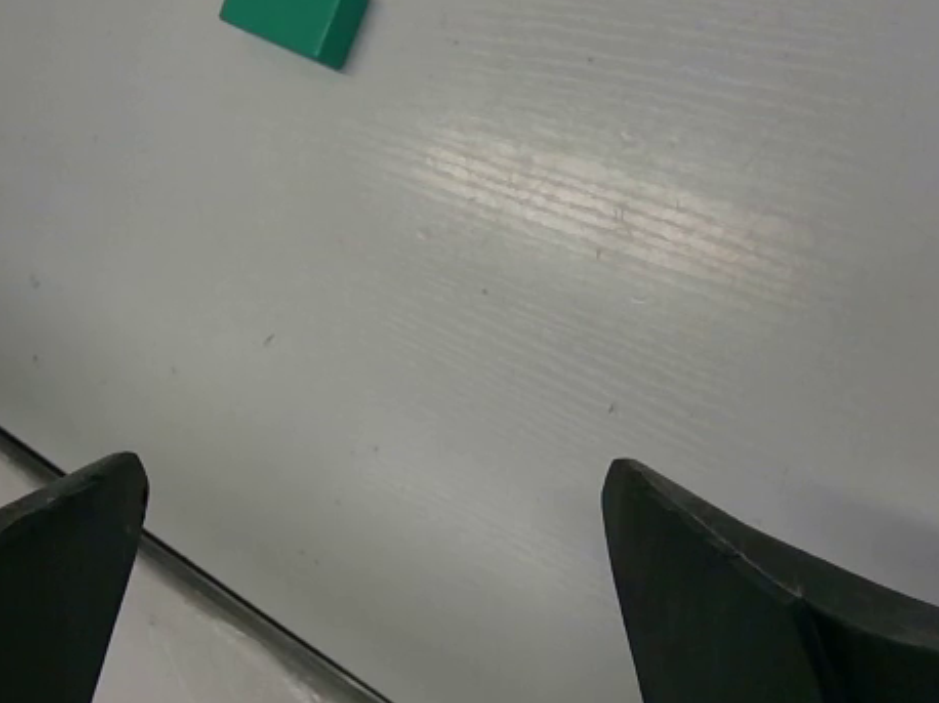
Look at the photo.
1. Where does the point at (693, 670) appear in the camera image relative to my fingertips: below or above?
Below.
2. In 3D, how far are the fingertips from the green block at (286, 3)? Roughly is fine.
227 mm.
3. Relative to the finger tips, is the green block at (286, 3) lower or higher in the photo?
Higher.
